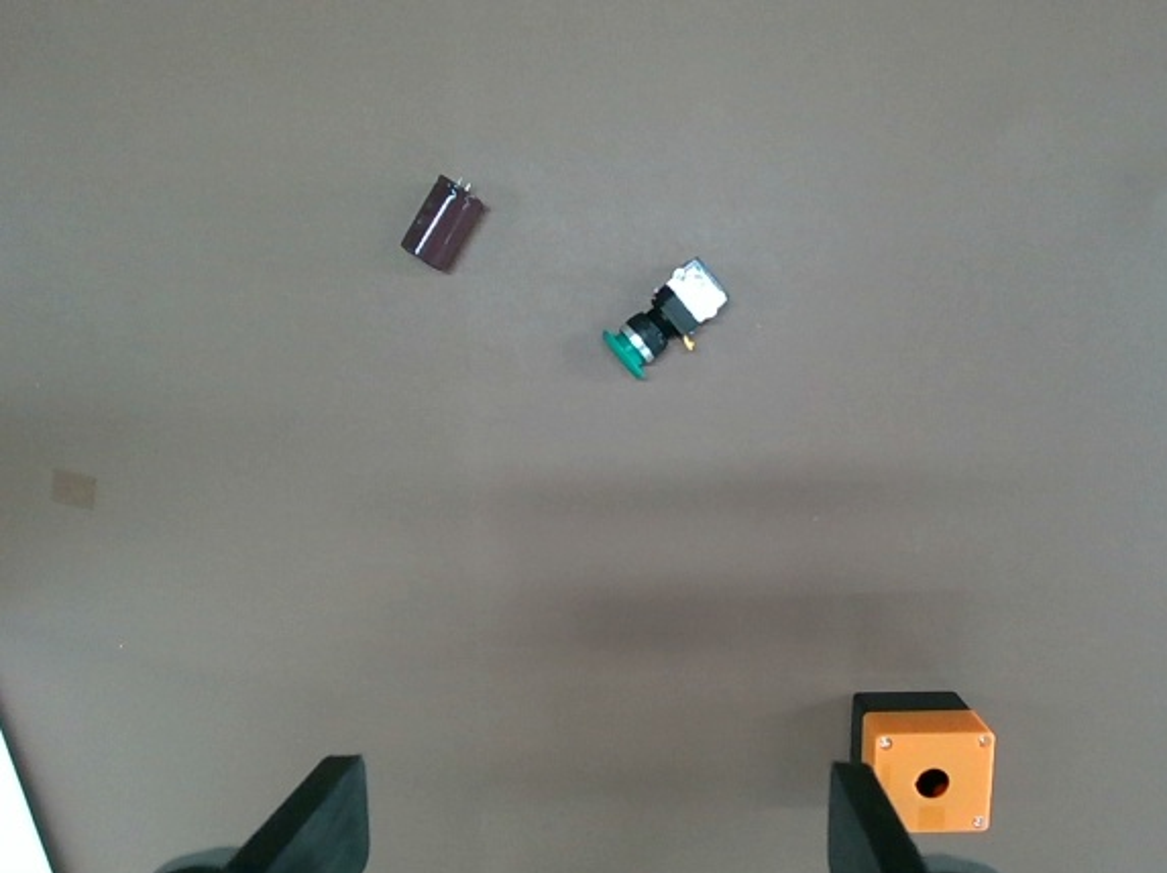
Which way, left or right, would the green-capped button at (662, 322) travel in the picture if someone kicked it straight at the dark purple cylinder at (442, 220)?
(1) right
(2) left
2

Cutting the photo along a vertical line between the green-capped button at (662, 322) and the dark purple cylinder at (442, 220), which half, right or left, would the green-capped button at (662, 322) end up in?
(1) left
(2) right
2

